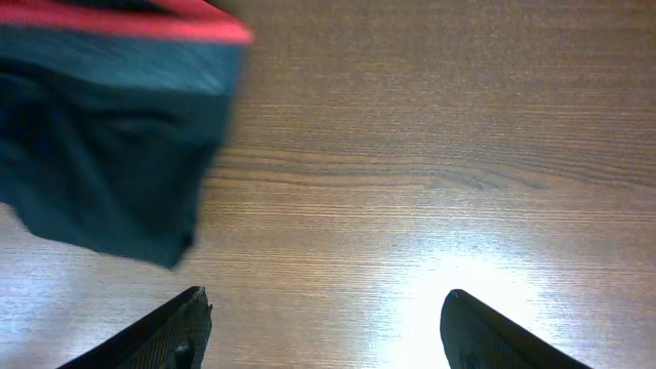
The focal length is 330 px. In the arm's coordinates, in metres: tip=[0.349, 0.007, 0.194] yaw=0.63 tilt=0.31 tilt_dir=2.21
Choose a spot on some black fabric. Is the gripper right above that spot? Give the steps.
Black fabric: at (110, 144)
Going straight down, the gripper lands at: (327, 194)
Gap right in the image ≈ -0.193 m
Gap up in the image ≈ 0.044 m
Image right, in the arm's axes = (cos(yaw), sin(yaw)) = (cos(0.63), sin(0.63)) = (0.808, 0.589)
Image up, in the arm's axes = (-sin(yaw), cos(yaw)) = (-0.589, 0.808)
Move = gap right · image right + gap up · image up = -0.193 · (0.808, 0.589) + 0.044 · (-0.589, 0.808) = (-0.182, -0.078) m
Goal = tip + move = (0.349, 0.007) + (-0.182, -0.078) = (0.167, -0.071) m
Distance to move = √((-0.182)² + (-0.078)²) = 0.198 m
Lined up (within 0.02 m)? 0.198 ≥ 0.02, so no
